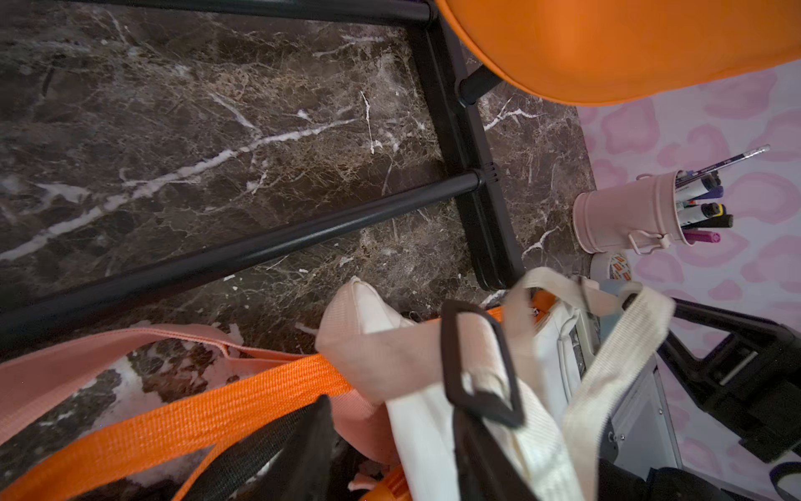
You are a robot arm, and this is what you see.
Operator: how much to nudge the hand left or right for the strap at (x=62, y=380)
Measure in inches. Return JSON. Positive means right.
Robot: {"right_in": -6.7}
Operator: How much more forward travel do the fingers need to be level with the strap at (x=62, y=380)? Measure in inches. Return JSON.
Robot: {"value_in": 1.5}
